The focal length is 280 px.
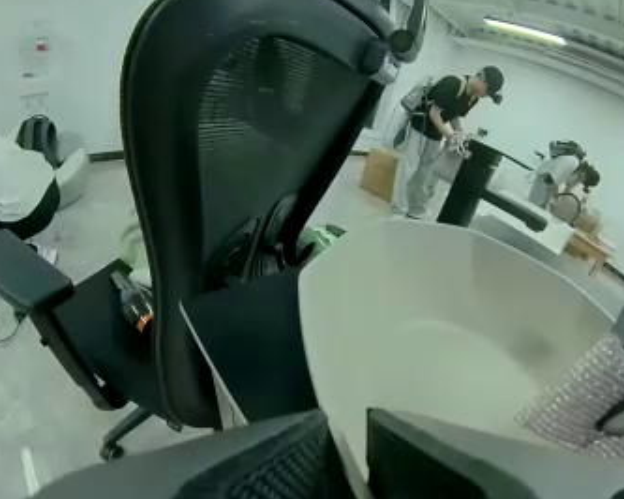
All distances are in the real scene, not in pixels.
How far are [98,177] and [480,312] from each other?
2.995m

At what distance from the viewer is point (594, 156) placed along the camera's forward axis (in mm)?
2955

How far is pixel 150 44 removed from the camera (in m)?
0.117

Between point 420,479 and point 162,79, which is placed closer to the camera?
point 420,479

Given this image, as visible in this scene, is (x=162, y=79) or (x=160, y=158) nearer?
(x=162, y=79)

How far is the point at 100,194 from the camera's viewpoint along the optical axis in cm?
202.9

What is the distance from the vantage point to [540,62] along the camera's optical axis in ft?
10.603

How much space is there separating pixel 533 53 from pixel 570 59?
0.628 meters

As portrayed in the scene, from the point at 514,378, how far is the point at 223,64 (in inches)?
13.78

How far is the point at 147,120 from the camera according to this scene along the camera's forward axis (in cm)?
14.5

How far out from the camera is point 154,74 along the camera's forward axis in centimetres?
12.8

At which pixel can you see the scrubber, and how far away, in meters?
(587, 396), 0.111 meters

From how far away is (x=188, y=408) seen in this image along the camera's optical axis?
37.2 centimetres

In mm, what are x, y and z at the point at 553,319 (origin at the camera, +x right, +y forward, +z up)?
(246, 222, -69)

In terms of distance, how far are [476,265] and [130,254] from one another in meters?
0.779

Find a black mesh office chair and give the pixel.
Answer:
[250,132]

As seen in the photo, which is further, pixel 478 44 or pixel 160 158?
pixel 478 44

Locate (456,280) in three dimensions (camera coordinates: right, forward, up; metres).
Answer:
(0.153, 0.275, -0.032)

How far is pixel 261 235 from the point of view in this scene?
1.625 feet
